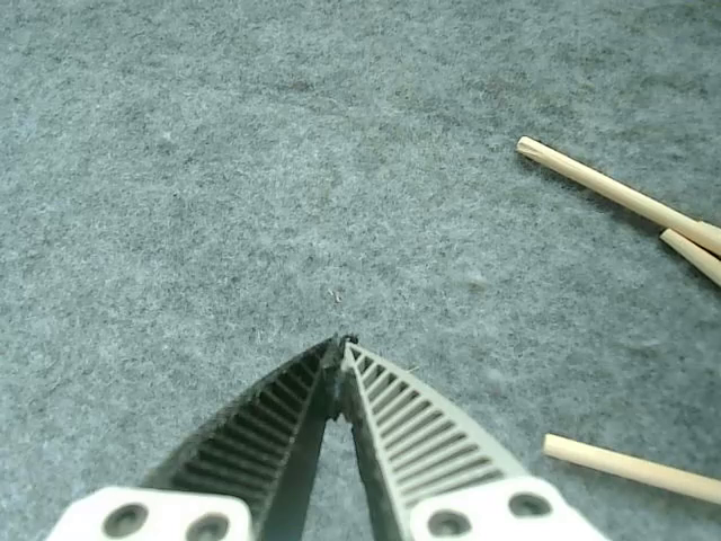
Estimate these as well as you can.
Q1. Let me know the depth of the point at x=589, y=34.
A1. 19.0 centimetres

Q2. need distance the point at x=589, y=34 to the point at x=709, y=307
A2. 10.8 centimetres

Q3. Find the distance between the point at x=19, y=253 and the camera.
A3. 19.4 centimetres

